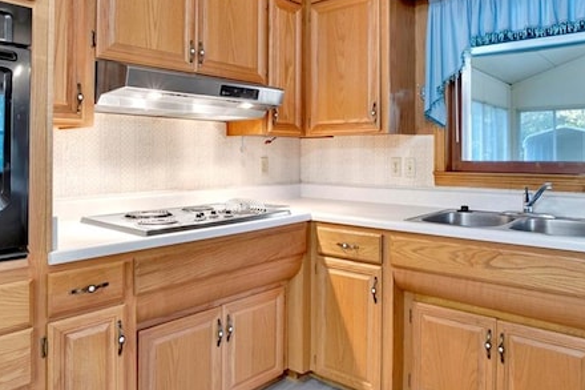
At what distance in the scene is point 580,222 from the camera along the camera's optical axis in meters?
2.06

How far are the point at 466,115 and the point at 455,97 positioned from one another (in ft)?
0.37

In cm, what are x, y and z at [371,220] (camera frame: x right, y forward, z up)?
(37, 217, -11)

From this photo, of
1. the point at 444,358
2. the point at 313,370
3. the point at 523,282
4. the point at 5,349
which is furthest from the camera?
the point at 313,370

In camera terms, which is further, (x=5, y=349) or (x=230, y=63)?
(x=230, y=63)

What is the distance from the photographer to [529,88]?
2.37m

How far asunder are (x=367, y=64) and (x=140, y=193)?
1382 millimetres

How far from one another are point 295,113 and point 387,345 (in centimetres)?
136

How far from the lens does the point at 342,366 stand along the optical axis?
2.36m

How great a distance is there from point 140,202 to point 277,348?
39.2 inches

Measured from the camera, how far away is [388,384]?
2.20m

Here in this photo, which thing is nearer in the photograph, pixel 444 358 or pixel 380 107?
pixel 444 358

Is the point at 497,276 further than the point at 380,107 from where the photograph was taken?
No

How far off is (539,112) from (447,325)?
3.89 ft

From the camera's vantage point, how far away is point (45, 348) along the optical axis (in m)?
1.52

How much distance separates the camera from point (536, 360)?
184 centimetres

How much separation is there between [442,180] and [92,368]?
6.25 ft

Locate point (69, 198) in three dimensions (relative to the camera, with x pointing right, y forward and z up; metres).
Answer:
(-0.99, 2.15, -0.01)

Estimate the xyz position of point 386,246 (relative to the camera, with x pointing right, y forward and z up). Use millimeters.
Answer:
(427, 2140, -232)

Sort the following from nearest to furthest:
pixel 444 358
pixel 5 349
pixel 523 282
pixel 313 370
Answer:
pixel 5 349 → pixel 523 282 → pixel 444 358 → pixel 313 370

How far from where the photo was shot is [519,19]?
2.23 metres

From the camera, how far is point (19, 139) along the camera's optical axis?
56.2 inches

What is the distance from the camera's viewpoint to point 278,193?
3.06 metres
